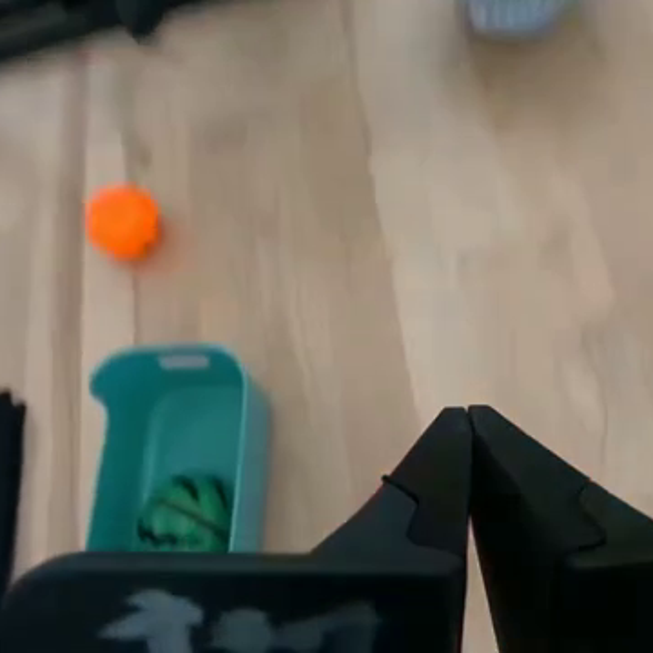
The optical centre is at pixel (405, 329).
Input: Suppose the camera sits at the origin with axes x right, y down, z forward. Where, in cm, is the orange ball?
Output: (-20.1, -8.4, 41.5)
